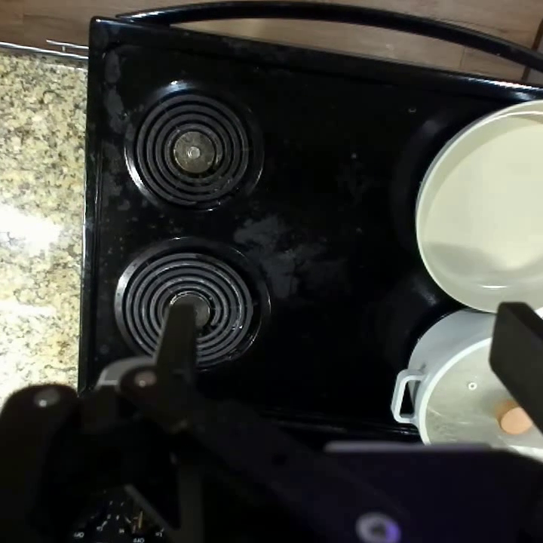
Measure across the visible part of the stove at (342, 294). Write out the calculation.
True size ~ 56.1 cm
Edges: (321, 428), (379, 60)
Apparent size = sqrt((379 - 321)**2 + (428 - 60)**2) = 373 px
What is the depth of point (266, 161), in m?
0.749
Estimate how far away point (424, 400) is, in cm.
73.5
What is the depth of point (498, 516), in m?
0.082
